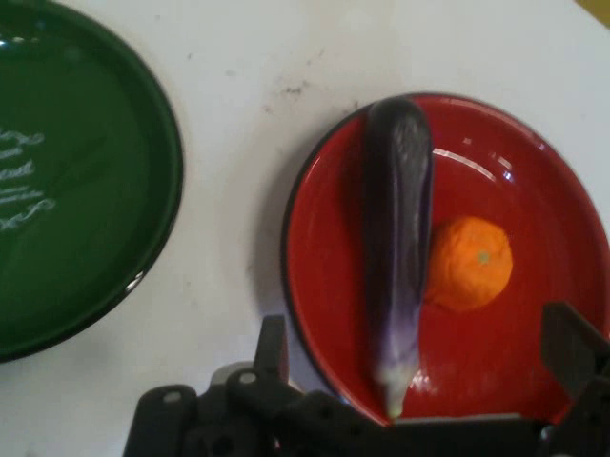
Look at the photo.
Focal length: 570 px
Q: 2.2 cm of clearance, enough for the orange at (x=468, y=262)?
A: no
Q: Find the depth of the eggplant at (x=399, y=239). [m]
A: 0.364 m
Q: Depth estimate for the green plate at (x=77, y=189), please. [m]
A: 0.358 m
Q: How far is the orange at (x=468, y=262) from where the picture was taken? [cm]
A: 37.3 cm
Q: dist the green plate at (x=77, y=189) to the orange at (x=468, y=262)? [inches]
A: 9.9 in
